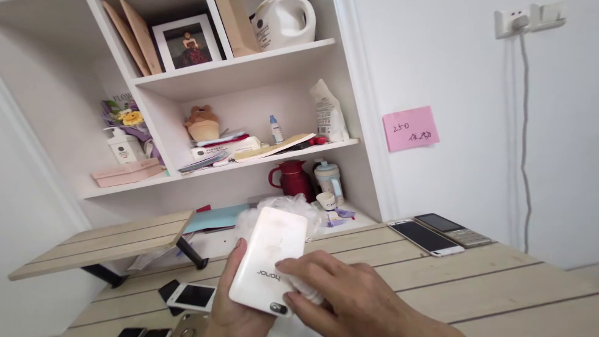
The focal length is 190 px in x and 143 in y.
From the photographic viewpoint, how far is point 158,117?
0.493m

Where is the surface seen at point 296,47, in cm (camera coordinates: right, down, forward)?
(-0.4, -41.6, 47.2)

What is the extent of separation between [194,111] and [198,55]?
30.6cm

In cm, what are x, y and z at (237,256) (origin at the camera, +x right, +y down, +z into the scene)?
(-8.1, 15.2, 25.6)

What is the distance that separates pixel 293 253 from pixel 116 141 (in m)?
0.799

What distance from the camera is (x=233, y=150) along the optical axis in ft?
2.295

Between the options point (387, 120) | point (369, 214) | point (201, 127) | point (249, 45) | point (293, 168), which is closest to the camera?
point (249, 45)

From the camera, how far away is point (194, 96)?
0.690 metres

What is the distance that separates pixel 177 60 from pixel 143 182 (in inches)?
20.02

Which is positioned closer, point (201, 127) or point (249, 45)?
point (249, 45)

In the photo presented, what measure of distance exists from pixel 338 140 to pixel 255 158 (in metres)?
0.256

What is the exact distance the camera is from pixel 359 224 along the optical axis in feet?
2.322

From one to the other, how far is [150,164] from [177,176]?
0.182 m

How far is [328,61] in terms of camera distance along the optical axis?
1.860ft

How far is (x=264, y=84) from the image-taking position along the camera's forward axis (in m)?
0.755

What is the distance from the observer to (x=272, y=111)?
0.829 meters

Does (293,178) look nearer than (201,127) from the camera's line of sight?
No

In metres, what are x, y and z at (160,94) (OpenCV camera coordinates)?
(-0.514, -0.367, 0.603)

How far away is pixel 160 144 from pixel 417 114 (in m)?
0.722

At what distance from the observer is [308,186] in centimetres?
88.4

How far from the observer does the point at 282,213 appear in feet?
1.065

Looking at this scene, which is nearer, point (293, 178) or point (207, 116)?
point (207, 116)

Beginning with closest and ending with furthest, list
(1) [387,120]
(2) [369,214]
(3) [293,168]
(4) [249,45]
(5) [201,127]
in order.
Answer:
(4) [249,45], (1) [387,120], (5) [201,127], (2) [369,214], (3) [293,168]
